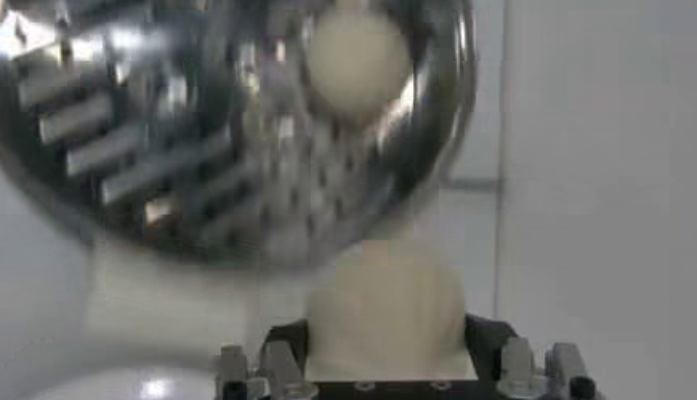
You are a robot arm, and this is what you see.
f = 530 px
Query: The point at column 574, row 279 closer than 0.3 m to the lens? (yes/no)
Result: no
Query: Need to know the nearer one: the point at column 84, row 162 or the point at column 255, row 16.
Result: the point at column 84, row 162
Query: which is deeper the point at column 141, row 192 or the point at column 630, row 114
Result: the point at column 630, row 114
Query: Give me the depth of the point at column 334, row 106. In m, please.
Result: 0.372 m
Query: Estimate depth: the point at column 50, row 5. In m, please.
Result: 0.326 m
